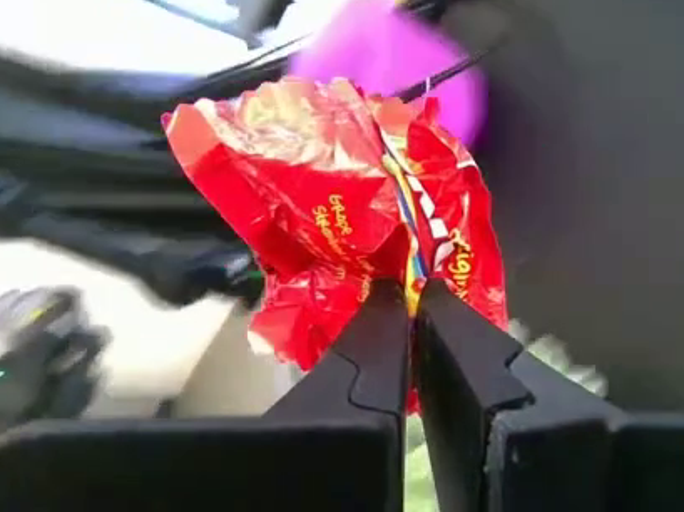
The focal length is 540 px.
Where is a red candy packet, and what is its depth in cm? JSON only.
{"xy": [330, 169], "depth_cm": 10.7}
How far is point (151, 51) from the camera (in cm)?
323.8
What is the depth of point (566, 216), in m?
0.383
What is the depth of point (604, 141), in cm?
36.9
